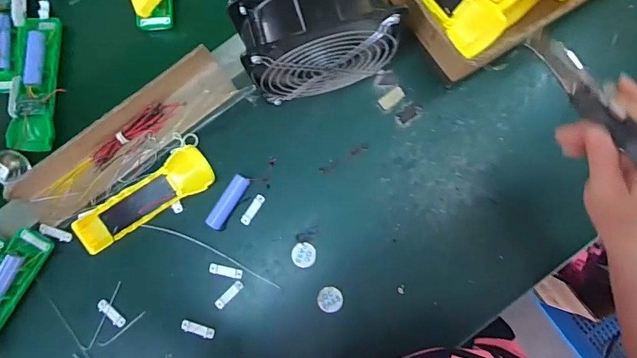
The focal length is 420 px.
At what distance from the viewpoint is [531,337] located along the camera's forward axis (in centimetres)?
111.6

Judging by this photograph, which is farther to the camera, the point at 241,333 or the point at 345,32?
the point at 241,333

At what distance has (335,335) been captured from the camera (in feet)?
1.529

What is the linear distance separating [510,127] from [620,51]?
0.517ft

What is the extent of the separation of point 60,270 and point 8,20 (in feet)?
1.023

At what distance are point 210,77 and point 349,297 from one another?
12.04 inches

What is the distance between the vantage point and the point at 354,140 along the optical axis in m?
0.487

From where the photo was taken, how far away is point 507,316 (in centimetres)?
116.0

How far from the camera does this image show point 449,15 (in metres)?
0.420

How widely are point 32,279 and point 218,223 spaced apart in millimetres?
231

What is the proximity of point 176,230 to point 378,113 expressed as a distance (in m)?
0.273

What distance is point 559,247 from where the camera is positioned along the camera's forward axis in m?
0.458

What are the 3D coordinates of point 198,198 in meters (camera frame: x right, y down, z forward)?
(-0.142, 0.023, 0.493)

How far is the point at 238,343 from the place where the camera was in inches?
18.67

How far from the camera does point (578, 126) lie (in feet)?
1.037

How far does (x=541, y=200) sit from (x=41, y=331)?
0.595 m

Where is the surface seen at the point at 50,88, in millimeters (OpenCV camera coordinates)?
(-330, -111, 511)

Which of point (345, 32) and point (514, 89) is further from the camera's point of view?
point (514, 89)

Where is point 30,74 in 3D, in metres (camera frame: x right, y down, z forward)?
(-0.346, -0.126, 0.499)

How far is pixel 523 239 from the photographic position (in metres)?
0.465
